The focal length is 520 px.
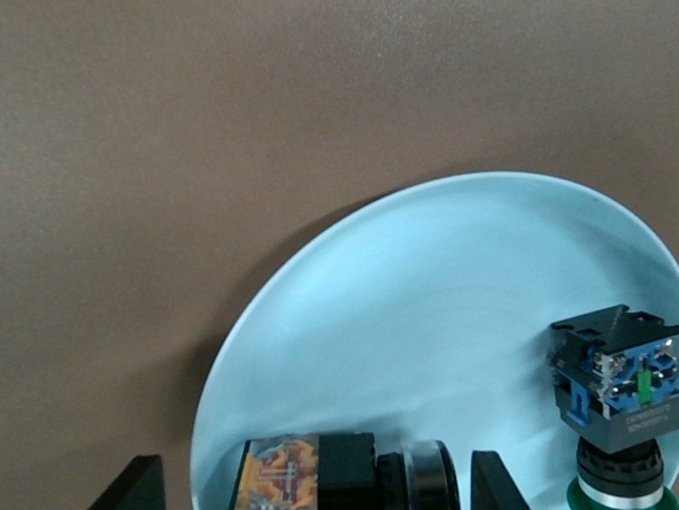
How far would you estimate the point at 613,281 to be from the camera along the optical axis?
18.6cm

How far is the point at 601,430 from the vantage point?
6.74 inches

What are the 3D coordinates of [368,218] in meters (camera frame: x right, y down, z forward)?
(0.009, -0.011, 0.152)

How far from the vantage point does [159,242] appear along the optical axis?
0.503 ft

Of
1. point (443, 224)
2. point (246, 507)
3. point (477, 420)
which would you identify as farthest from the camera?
point (477, 420)

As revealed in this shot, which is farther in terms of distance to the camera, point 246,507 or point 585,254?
point 585,254

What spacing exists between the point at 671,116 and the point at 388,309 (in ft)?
0.397

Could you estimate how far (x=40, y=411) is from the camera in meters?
0.158

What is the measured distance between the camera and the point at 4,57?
0.439ft

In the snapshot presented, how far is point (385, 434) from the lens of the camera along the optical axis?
0.607 ft

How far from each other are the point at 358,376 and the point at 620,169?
117 millimetres

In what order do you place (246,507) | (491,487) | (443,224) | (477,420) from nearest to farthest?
(491,487)
(246,507)
(443,224)
(477,420)

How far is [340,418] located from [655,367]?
0.352 feet

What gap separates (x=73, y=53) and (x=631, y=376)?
0.192 metres

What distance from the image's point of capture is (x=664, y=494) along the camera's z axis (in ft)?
0.621

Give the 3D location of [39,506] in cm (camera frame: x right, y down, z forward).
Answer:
(-9.6, 8.1, 16.6)

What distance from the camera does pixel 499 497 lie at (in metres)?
0.120

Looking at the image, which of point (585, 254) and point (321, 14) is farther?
point (585, 254)

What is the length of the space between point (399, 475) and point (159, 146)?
119mm

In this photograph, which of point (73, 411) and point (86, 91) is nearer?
point (86, 91)

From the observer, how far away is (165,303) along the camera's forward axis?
0.158 metres

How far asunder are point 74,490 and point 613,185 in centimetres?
20.9

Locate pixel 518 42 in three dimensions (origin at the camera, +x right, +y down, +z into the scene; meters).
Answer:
(0.056, -0.066, 0.161)
